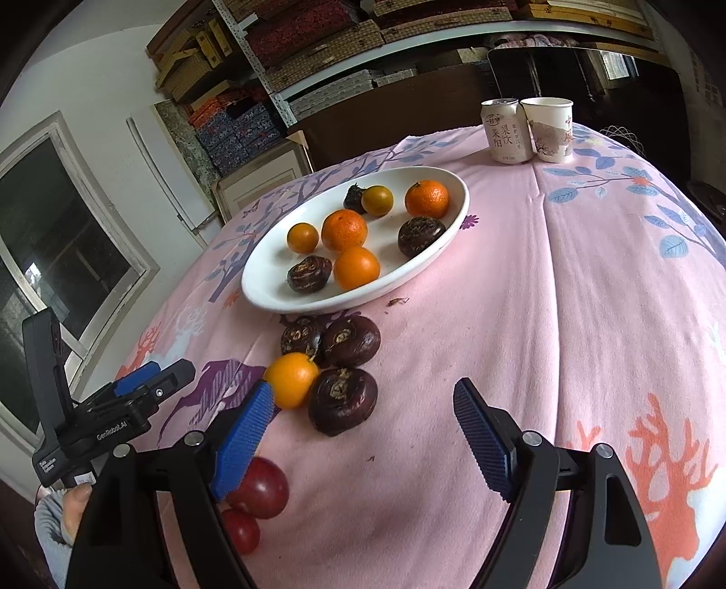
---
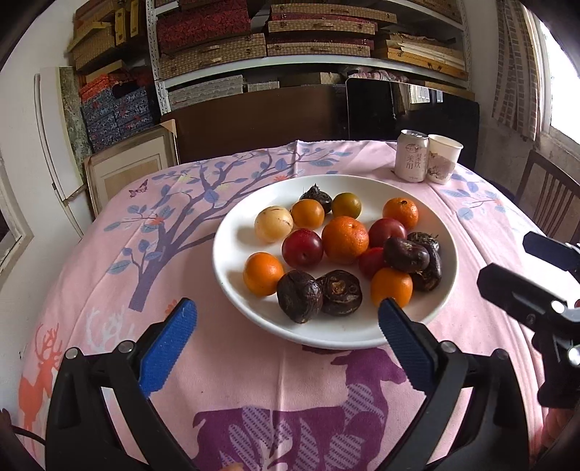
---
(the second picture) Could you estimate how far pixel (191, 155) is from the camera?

Around 101.0 cm.

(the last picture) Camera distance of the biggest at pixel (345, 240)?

Around 19.5 cm.

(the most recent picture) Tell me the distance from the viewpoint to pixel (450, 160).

Around 30.6 cm.

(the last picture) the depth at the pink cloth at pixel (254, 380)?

Around 14.3 cm.

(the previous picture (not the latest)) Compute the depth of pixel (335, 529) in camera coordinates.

Around 11.7 cm.

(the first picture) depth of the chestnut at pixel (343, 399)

Around 15.5 cm.

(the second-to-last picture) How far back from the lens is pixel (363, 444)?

Around 15.1 cm.

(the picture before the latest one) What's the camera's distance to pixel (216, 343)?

Around 28.8 cm.

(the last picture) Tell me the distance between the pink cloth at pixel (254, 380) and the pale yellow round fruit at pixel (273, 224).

Around 15.2 cm.

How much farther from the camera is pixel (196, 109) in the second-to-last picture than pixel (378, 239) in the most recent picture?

87.6 cm.

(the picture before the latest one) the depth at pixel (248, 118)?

Around 111.2 cm.

